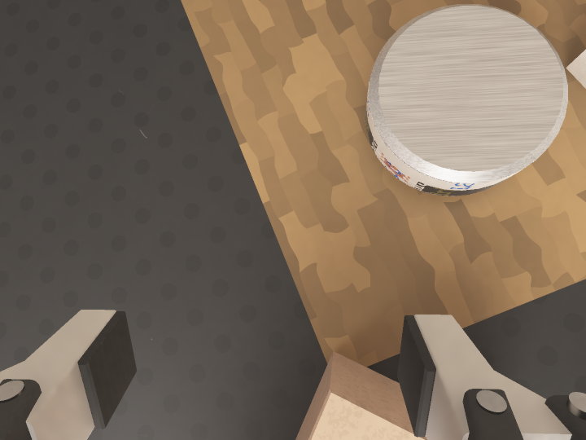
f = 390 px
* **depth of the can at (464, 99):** 16.8 cm
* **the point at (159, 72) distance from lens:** 22.8 cm
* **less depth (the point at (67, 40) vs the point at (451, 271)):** The point at (451, 271)
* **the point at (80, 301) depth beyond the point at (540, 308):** 2.8 cm
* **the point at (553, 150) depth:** 19.5 cm
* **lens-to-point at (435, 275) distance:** 19.3 cm
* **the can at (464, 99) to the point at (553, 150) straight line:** 6.5 cm
